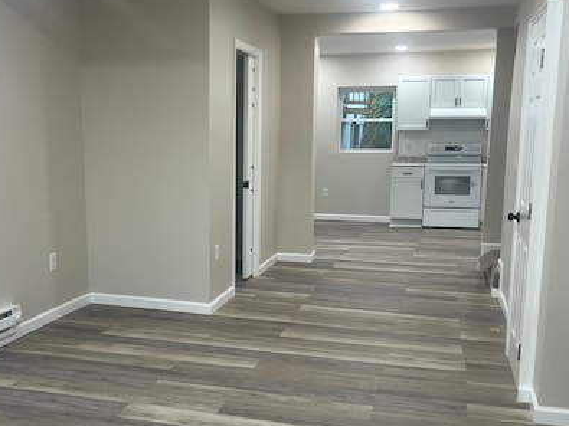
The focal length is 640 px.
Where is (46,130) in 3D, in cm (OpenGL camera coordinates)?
(-165, 57, -435)

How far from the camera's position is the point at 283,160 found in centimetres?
676

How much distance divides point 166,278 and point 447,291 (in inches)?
99.1

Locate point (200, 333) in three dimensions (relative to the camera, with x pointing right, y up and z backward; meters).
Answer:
(-0.58, -0.83, -4.34)

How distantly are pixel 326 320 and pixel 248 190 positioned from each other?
5.53ft

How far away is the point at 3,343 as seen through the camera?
3935mm

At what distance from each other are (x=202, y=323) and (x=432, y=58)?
657 cm

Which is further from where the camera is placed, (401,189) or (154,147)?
(401,189)

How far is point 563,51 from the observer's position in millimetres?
3019

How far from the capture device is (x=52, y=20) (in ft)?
14.3

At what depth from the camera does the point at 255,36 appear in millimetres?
5662

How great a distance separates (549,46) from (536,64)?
0.50 meters

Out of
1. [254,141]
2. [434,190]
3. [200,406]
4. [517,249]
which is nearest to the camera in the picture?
[200,406]

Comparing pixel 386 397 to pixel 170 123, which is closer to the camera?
pixel 386 397

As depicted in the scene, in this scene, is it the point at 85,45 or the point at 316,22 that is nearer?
the point at 85,45

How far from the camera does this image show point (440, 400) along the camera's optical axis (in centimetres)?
337

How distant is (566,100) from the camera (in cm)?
294

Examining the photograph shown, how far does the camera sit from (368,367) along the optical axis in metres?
3.81

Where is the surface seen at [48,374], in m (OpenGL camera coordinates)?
(-1.34, -0.92, -3.51)

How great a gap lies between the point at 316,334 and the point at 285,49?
332 centimetres

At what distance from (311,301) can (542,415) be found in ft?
7.88

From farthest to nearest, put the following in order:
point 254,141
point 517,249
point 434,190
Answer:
1. point 434,190
2. point 254,141
3. point 517,249

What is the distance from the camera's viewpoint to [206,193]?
4.65 meters
